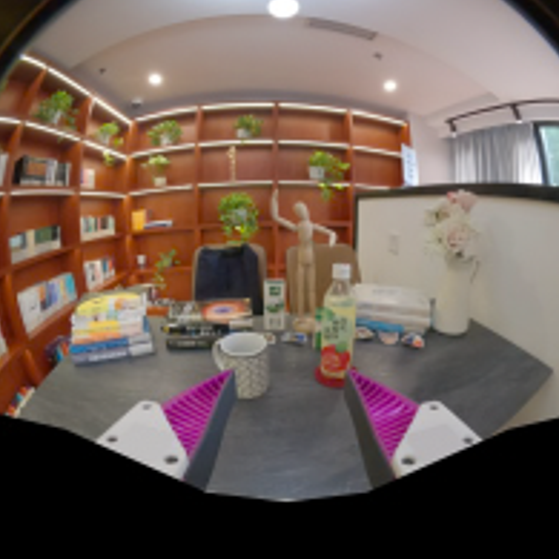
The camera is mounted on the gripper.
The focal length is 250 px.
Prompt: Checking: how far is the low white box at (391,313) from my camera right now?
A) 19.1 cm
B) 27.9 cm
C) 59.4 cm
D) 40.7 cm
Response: C

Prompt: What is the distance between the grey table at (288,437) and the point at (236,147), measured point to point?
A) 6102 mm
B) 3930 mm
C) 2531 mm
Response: C

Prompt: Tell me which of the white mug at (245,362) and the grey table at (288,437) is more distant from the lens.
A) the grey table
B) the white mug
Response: B

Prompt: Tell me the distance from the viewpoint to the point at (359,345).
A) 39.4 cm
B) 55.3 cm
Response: B

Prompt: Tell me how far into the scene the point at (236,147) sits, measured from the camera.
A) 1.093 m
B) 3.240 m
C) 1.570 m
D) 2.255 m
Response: D

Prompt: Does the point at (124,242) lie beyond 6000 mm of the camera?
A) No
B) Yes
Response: A

